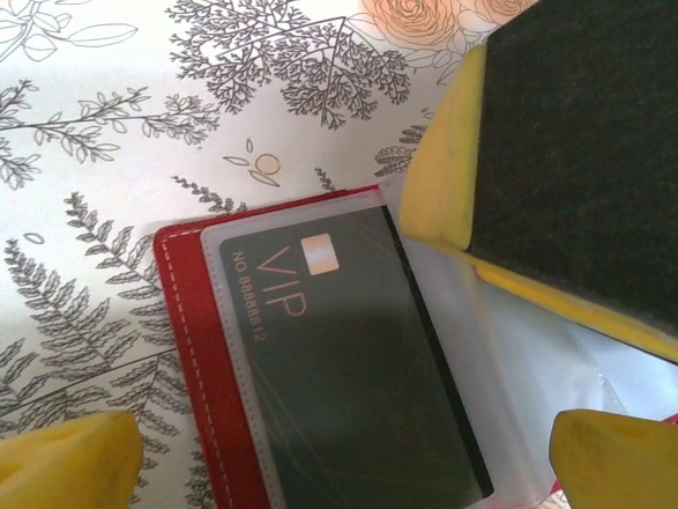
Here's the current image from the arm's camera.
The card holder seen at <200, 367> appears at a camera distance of 11.6 cm.
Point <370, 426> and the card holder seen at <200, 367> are 4.6 cm apart.
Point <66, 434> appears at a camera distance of 7.6 cm.
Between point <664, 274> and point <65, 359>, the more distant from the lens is point <65, 359>.
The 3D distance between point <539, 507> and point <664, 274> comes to 10.6 cm.
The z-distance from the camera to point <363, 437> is 11.4 cm.
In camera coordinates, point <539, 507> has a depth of 12.5 cm.
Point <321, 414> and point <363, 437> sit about 1.2 cm from each other.
